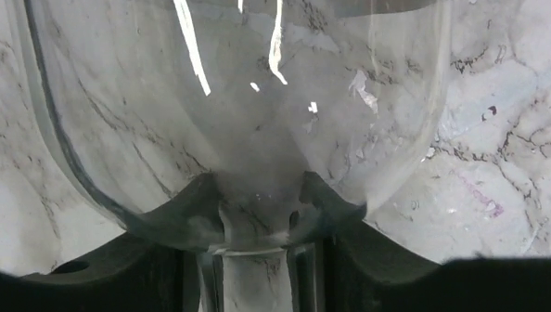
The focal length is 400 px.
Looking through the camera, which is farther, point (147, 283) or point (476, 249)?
point (476, 249)

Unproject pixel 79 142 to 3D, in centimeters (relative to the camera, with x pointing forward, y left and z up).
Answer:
(15.1, 7.4, 0.5)

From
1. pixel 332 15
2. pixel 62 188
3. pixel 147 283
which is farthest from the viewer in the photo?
pixel 62 188

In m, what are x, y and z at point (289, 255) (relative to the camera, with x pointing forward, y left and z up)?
(0.158, -0.006, -0.038)

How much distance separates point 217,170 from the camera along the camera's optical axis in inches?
5.94

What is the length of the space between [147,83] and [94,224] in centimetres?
6.2

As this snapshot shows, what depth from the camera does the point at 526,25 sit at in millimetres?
134

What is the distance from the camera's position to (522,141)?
0.477 feet

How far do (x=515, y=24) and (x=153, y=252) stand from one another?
135 millimetres

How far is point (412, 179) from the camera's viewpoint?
0.151 metres

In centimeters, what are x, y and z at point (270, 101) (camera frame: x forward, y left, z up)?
(14.2, 0.2, 1.9)

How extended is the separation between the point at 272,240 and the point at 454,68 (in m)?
0.091

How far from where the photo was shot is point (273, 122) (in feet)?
0.474

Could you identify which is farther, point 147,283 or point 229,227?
point 229,227

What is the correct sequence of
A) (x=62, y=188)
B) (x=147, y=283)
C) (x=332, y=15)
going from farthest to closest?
(x=62, y=188) > (x=332, y=15) > (x=147, y=283)

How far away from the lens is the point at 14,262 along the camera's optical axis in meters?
0.166

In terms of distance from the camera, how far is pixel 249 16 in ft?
0.440

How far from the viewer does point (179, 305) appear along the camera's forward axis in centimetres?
9.5

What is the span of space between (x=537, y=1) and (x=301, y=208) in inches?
4.26

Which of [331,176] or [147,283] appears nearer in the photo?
[147,283]

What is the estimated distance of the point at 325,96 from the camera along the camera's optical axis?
0.141m

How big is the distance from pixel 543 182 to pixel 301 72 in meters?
0.099

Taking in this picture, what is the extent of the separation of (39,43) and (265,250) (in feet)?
0.369
